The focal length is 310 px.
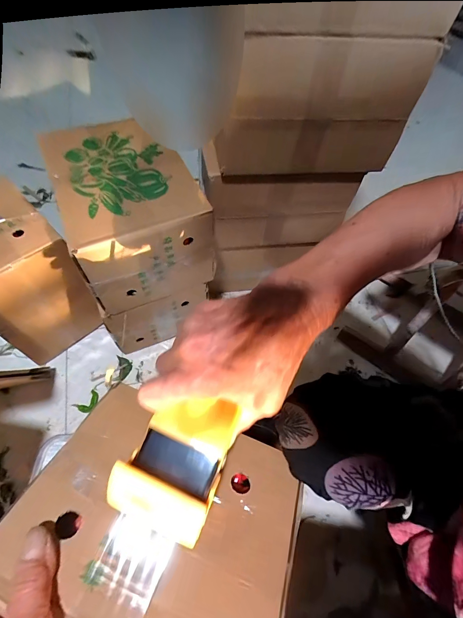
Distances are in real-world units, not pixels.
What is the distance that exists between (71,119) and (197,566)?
162.3 cm

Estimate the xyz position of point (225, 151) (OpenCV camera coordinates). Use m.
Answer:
(-0.010, -0.258, 0.505)

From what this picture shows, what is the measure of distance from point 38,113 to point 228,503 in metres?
1.586

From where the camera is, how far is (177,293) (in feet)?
2.044

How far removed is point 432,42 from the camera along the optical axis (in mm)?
511

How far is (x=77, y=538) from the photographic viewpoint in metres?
0.230

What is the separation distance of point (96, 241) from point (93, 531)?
1.127ft

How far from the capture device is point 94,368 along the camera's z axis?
2.386 ft

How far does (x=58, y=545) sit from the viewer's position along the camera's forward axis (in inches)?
8.71

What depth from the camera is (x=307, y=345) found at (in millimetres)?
226

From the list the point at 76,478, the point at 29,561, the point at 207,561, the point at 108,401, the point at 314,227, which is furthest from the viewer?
the point at 314,227

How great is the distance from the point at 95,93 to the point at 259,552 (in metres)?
1.683

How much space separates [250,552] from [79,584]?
12.2 cm

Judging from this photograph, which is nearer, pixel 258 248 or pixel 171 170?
pixel 171 170

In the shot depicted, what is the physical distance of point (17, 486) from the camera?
589 millimetres

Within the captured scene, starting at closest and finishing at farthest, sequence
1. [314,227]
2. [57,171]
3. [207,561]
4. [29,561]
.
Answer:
[29,561], [207,561], [57,171], [314,227]

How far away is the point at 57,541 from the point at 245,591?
0.140 m

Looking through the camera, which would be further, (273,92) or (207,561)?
(273,92)

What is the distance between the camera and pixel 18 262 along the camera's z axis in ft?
1.658

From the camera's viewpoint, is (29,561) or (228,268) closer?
(29,561)

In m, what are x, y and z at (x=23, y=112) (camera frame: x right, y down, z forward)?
(-0.828, -0.782, 1.231)

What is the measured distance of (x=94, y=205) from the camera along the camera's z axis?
1.552ft

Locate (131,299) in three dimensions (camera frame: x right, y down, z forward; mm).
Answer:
(-185, -17, 568)
